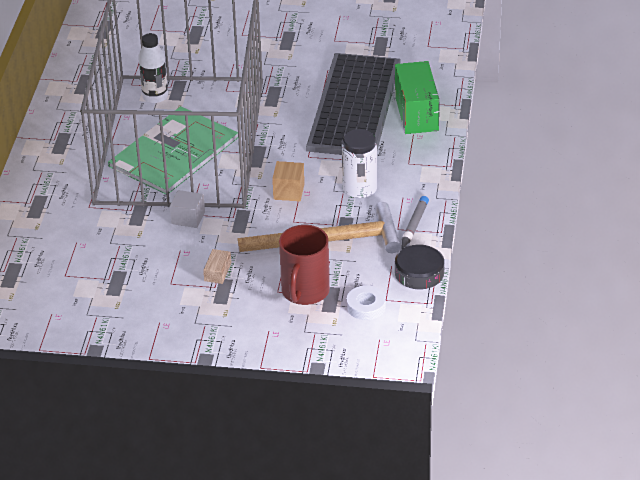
- camera distance: the block at [217, 266] less than the surface at [493, 352]?
- Yes.
- Checking: how far is the hammer at [338, 233] from my camera right now? Use m.
- Roughly 3.52 m.
- the depth at the keyboard at [352, 100]? Use m.
- Roughly 3.82 m.
- What's the z-distance of the jar at [359, 163] from the camera? Use m.
- Roughly 3.56 m.
- Which of these two is further from the camera: the surface at [350, 165], the surface at [569, 373]?
- The surface at [569, 373].
